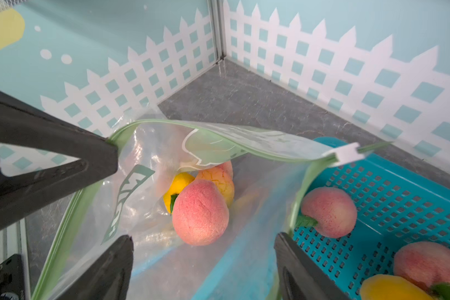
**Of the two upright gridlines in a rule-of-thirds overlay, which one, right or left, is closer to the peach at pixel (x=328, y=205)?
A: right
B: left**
A: right

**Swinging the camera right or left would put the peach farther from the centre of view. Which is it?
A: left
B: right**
A: left

